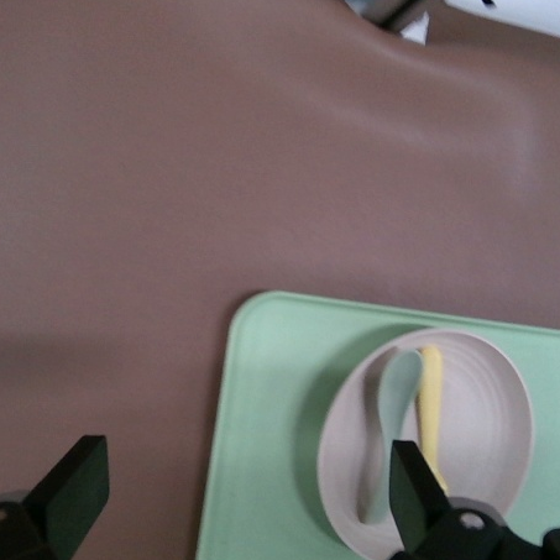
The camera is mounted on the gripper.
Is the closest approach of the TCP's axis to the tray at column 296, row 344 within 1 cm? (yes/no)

No.

